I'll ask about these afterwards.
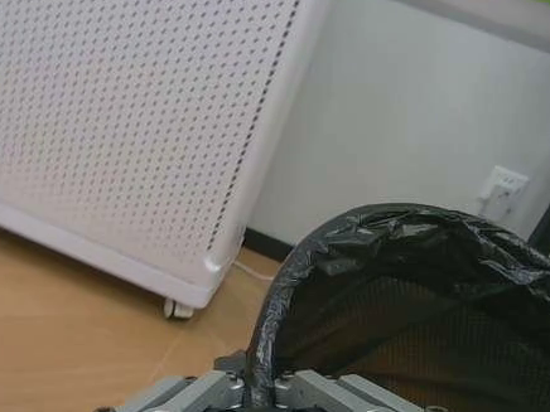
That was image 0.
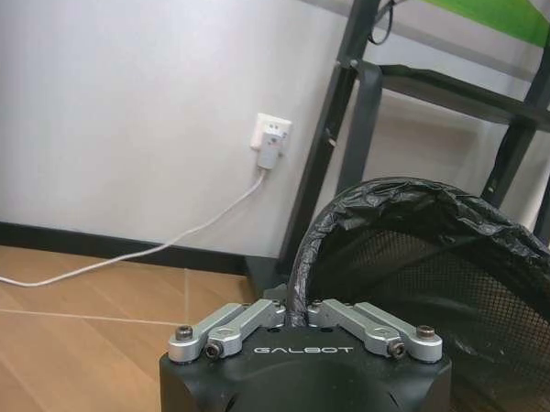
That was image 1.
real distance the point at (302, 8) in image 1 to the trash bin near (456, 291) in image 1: 74.4 centimeters
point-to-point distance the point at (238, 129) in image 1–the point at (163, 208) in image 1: 26.9 centimeters
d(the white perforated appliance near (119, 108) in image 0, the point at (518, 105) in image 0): 90.4 centimeters
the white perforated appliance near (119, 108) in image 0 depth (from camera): 78.5 centimeters
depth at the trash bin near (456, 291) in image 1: 25.9 centimeters
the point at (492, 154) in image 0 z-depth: 123.3 centimeters
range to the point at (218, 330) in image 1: 14.8 centimeters
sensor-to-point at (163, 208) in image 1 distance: 89.6 centimeters
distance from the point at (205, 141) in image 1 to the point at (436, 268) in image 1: 69.2 centimeters
